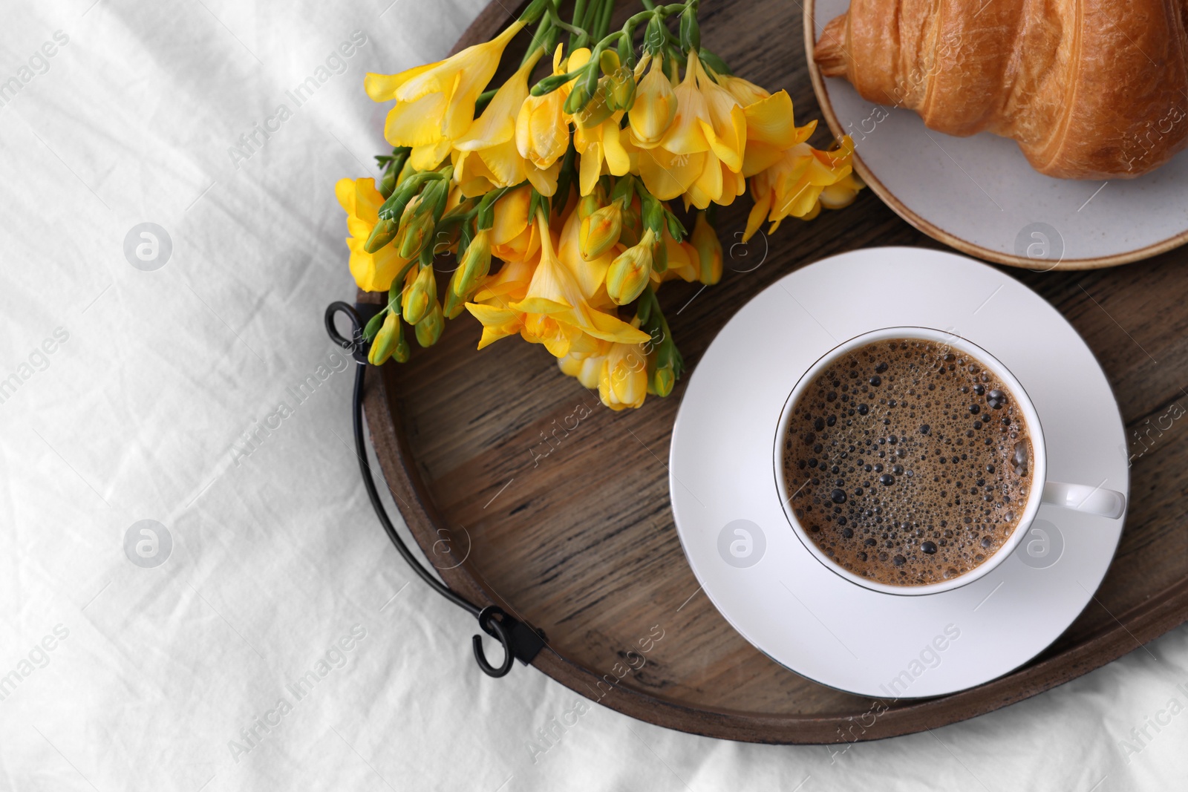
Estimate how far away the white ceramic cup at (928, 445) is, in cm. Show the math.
Opposite edges: (779, 498), (1125, 498)
Actual size ≈ 11.9 cm
Size in pixels = 1125 − 779 = 346 px
Focal length ≈ 1990 px
Depth = focal length × actual size ÷ size in pixels = 1990 × 11.9 ÷ 346 = 68.4 cm
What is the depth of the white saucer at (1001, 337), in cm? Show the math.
Opposite edges: (668, 472), (1129, 472)
Actual size ≈ 16.7 cm
Size in pixels = 1129 − 668 = 461 px
Depth = focal length × actual size ÷ size in pixels = 1990 × 16.7 ÷ 461 = 72.1 cm
